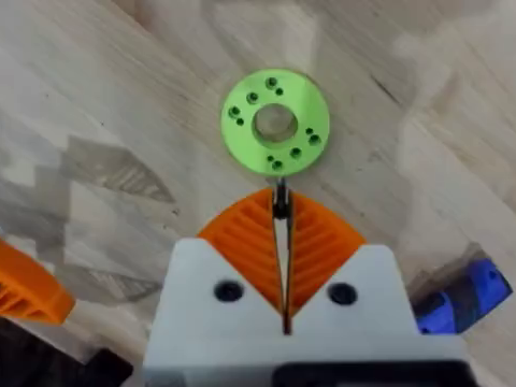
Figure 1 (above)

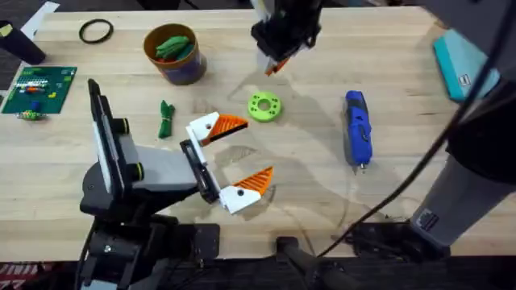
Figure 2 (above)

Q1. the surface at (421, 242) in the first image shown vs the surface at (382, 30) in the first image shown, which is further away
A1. the surface at (421, 242) in the first image shown

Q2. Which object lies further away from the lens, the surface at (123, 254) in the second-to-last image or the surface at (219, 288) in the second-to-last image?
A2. The surface at (123, 254) in the second-to-last image is further.

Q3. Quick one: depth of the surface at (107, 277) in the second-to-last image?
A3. Maybe 16.5 inches.

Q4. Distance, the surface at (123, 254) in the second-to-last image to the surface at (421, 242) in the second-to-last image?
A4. ~11.6 inches

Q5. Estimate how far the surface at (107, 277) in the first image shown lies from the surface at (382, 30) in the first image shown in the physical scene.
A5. Estimated: 13.9 inches.

